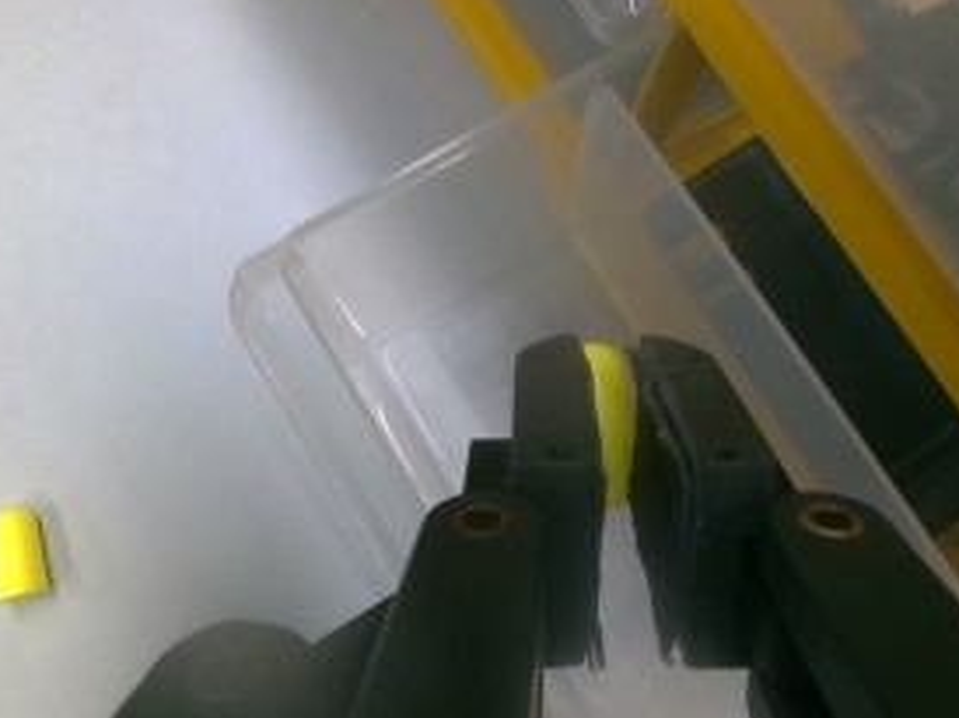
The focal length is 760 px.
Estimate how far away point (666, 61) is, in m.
0.15
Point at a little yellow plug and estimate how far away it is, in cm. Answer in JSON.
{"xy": [19, 562], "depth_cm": 19.9}
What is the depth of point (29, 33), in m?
0.24
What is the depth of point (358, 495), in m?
0.22
